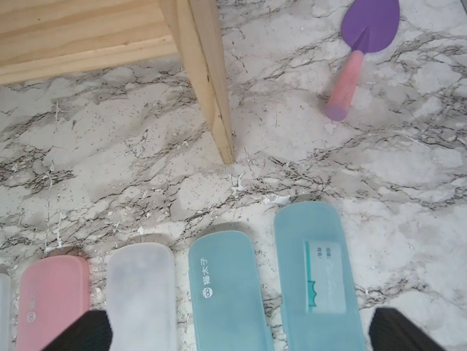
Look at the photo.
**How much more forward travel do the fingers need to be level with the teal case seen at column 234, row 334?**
131mm

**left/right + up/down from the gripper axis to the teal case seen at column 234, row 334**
Right by 1mm; down by 192mm

